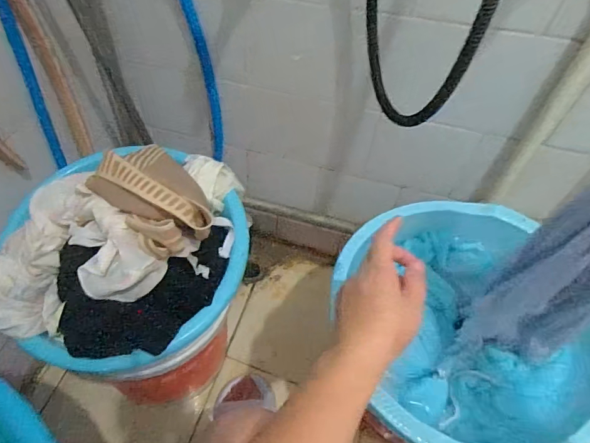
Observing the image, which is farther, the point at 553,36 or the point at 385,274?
the point at 553,36

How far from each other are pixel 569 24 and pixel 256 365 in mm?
755

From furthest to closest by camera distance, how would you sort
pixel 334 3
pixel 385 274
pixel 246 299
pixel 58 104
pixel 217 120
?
1. pixel 246 299
2. pixel 217 120
3. pixel 58 104
4. pixel 334 3
5. pixel 385 274

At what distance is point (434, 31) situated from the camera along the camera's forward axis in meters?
0.56

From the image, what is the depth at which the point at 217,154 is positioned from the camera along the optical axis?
0.83m

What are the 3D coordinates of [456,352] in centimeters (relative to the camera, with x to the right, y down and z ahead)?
(20.9, 17.5, 59.4)

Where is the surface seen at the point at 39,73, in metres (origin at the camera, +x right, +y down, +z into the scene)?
(-0.396, -0.229, 0.595)

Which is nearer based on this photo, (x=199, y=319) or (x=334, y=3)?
(x=199, y=319)

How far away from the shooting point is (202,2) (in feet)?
1.98

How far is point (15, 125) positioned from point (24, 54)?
10.5cm

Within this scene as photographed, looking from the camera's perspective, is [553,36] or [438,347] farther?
[438,347]

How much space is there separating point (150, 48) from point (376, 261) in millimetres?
573

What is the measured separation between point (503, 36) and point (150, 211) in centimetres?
47.3

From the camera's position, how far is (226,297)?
0.52m

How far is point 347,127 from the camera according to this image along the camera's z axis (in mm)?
709

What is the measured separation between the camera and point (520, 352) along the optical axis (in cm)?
59.5

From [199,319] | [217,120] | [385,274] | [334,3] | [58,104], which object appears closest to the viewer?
[385,274]

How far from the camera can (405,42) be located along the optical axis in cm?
58.1

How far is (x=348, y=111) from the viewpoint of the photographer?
68.0 cm

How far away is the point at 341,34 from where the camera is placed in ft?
1.95

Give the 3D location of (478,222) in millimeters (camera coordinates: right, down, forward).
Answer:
(259, 2, 654)

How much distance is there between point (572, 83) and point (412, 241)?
0.914ft

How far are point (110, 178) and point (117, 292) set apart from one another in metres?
0.14
